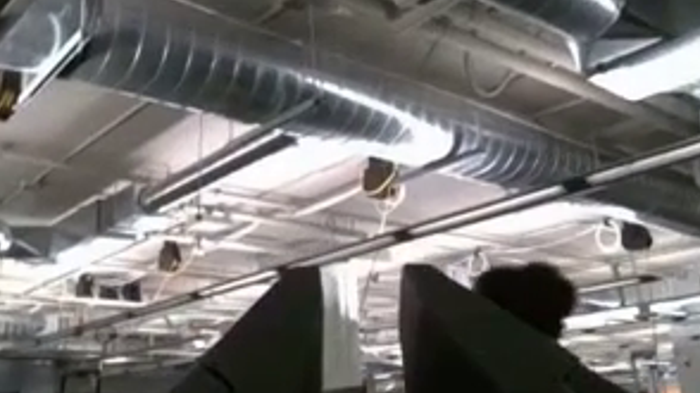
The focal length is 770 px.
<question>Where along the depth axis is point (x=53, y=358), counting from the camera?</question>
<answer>5.37 m.</answer>
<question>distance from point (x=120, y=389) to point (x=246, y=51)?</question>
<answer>3.08 m.</answer>
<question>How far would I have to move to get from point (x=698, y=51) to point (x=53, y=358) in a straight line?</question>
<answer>4.50 m.</answer>
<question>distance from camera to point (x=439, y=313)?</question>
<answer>0.09 m.</answer>
